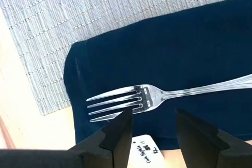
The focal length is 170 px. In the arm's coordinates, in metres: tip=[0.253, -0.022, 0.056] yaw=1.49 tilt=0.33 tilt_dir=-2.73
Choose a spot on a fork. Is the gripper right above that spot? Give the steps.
Fork: pixel (180, 92)
Going straight down, the gripper lands at: (159, 103)
Offset right in the image ≈ 0.020 m
Offset up in the image ≈ 0.012 m
Image right, in the arm's axes = (cos(yaw), sin(yaw)) = (cos(1.49), sin(1.49)) = (0.081, 0.997)
Image up, in the arm's axes = (-sin(yaw), cos(yaw)) = (-0.997, 0.081)
Move = offset right · image right + offset up · image up = 0.020 · (0.081, 0.997) + 0.012 · (-0.997, 0.081) = (-0.010, 0.021) m
Goal = tip + move = (0.253, -0.022) + (-0.010, 0.021) = (0.243, -0.001) m
Distance to move = √((-0.010)² + 0.021²) = 0.023 m
Lined up (within 0.02 m)? 0.023 ≥ 0.02, so no
